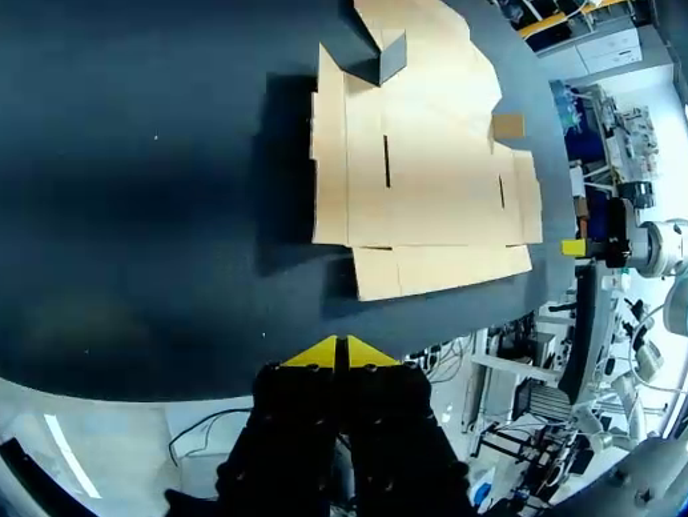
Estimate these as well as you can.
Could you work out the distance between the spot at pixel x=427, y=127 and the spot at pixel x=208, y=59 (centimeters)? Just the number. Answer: 20
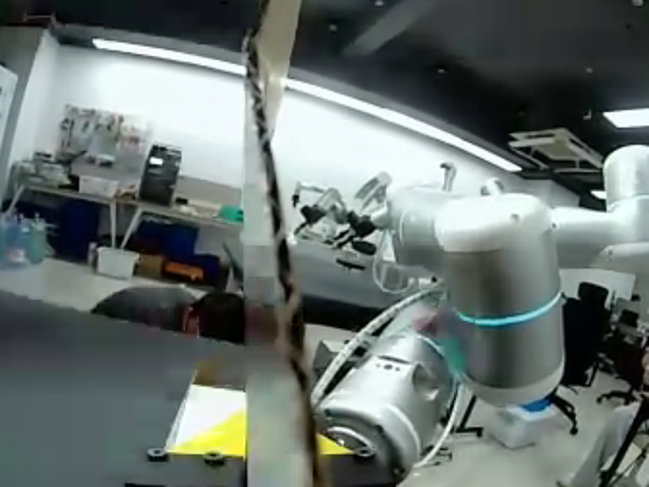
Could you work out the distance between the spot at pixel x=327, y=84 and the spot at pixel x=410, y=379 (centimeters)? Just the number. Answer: 484
